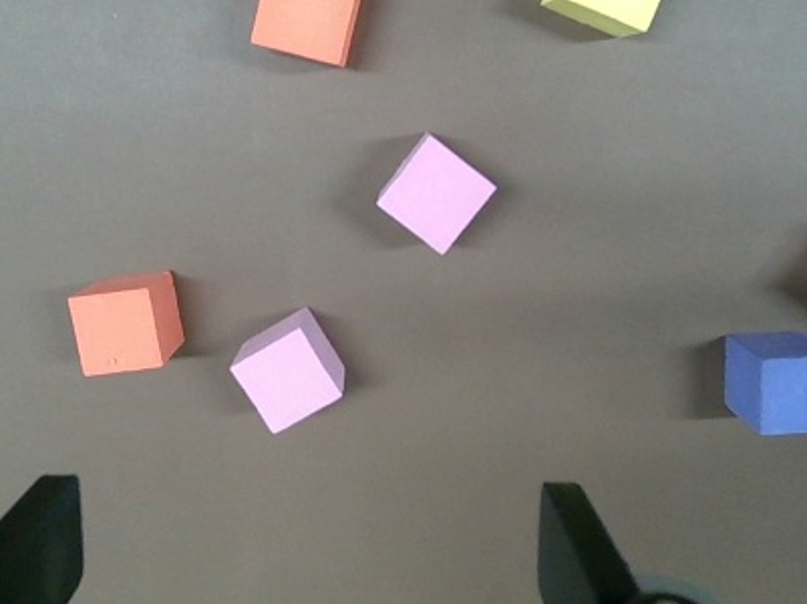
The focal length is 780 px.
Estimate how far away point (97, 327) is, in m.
0.559
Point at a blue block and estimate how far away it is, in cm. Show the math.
Pixel: (785, 381)
Edge pixels: (784, 333), (784, 433)
Size in the image = 433 - 333 = 100 px
Physical size ≈ 7.7 cm
Depth = focal length * physical size / size in the image = 780 * 7.7 / 100 = 60.1 cm
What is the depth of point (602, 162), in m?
0.595
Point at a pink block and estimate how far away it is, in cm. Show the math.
Pixel: (437, 190)
Edge pixels: (407, 229), (462, 159)
Size in the image = sqrt((462 - 407)^2 + (229 - 159)^2) = 89 px
Physical size ≈ 6.1 cm
Depth = focal length * physical size / size in the image = 780 * 6.1 / 89 = 53.5 cm
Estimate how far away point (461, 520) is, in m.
0.646
